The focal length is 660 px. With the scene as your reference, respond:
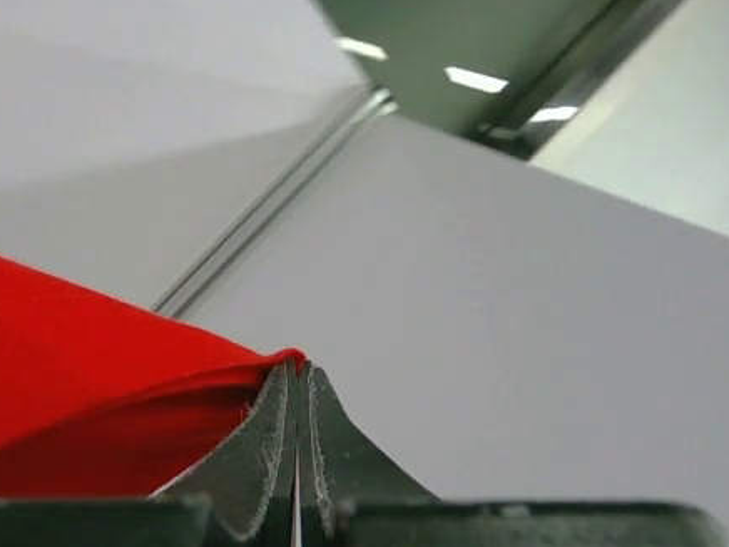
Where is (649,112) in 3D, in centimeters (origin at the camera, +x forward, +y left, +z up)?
(115.5, -48.0, 27.1)

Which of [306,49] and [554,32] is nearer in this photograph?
[306,49]

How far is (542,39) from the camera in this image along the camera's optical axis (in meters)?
1.23

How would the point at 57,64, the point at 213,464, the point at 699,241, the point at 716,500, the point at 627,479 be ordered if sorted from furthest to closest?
the point at 57,64 > the point at 699,241 > the point at 627,479 > the point at 716,500 > the point at 213,464

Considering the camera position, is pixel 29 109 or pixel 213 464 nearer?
pixel 213 464

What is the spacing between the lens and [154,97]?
61.3 cm

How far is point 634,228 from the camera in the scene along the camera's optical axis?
0.48m

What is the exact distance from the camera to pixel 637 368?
0.41 meters

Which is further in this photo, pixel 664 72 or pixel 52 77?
pixel 664 72

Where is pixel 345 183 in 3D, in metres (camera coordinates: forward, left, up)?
(0.695, 0.021, 0.095)

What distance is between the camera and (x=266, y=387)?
4.98 inches

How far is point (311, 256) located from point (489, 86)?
0.76 m

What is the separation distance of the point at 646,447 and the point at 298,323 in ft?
1.07

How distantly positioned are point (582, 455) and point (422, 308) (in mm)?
183

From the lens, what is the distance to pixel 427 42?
1.38 meters

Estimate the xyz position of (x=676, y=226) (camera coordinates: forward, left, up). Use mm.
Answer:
(459, -209, 31)

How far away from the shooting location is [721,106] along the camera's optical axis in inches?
49.32

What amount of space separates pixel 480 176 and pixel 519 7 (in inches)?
32.72

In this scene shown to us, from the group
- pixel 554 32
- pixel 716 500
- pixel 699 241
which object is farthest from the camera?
pixel 554 32

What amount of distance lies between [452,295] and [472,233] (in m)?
0.06

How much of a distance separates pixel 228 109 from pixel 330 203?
5.57 inches

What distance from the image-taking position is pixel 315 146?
723mm

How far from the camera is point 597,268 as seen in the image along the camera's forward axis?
47.4cm
